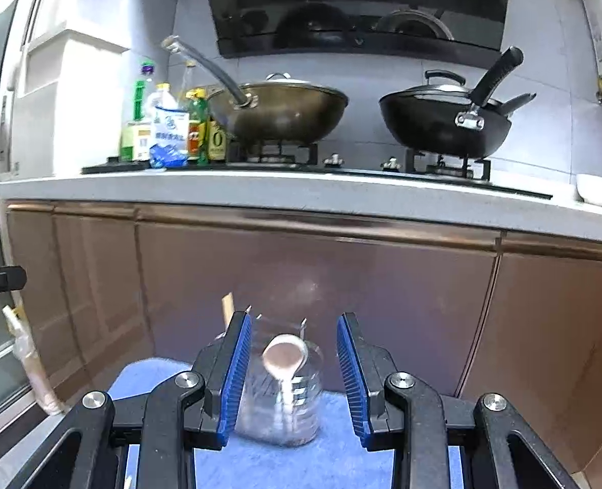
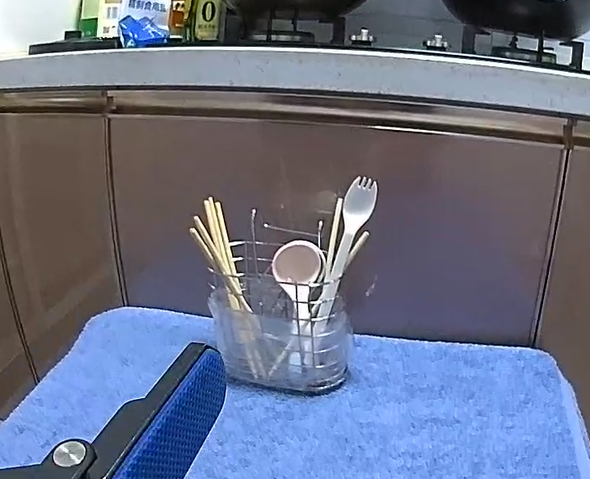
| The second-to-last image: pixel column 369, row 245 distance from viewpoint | 0.407 metres. |
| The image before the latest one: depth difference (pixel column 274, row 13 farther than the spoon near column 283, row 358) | 0.364 metres. |
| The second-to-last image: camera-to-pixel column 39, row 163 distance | 0.490 metres. |
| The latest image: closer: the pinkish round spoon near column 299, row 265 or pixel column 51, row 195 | The pinkish round spoon near column 299, row 265. |
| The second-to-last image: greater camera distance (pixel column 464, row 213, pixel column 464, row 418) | Pixel column 464, row 213. |
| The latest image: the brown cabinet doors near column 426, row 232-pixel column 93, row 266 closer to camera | The brown cabinet doors near column 426, row 232. |
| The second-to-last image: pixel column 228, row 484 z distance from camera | 0.290 metres. |
